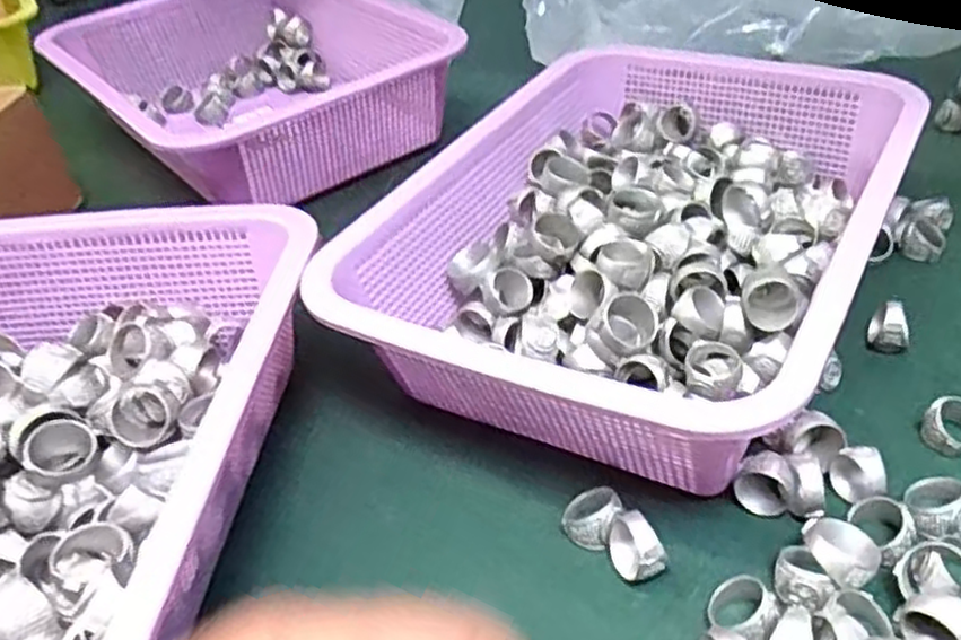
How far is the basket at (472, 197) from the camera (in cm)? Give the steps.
Edges: (329, 239), (809, 401)
Actual span ≈ 26.6 cm
Apparent span = sqrt((809 - 329)^2 + (401 - 239)^2) = 507 px
Focal length ≈ 840 px
Distance = focal length * actual span / apparent span = 840 * 26.6 / 507 = 44.1 cm
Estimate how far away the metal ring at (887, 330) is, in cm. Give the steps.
Edges: (888, 300), (888, 354)
Actual span ≈ 2.7 cm
Apparent span = 354 - 300 = 54 px
Distance = focal length * actual span / apparent span = 840 * 2.7 / 54 = 42.0 cm
